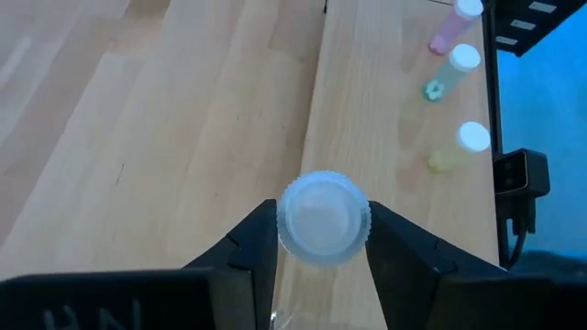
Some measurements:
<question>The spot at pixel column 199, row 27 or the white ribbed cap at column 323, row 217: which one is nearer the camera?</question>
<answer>the white ribbed cap at column 323, row 217</answer>
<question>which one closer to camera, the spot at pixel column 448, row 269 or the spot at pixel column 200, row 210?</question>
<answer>the spot at pixel column 448, row 269</answer>
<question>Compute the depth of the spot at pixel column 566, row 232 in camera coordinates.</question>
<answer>125.7 cm</answer>
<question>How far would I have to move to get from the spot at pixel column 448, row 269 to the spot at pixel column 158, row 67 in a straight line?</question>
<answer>38.0 cm</answer>
